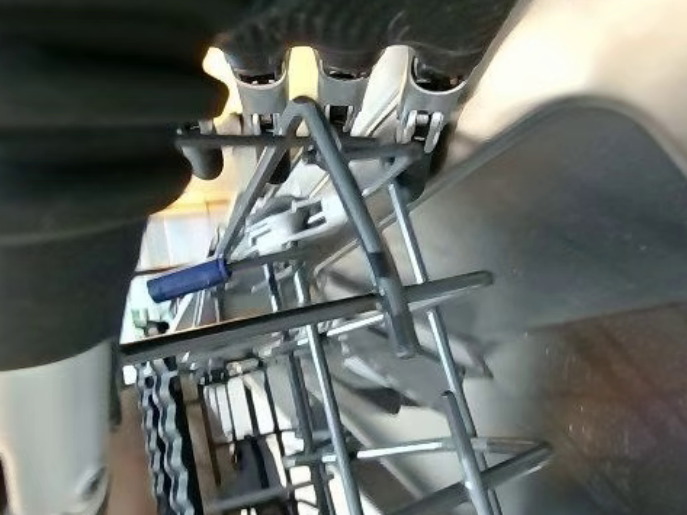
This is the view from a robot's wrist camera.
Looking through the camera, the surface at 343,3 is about 3.0 in away.
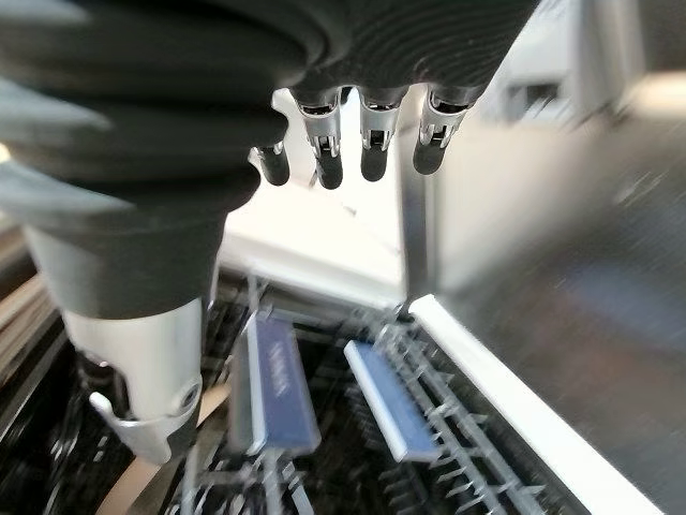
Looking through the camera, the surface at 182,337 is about 3.1 in away.
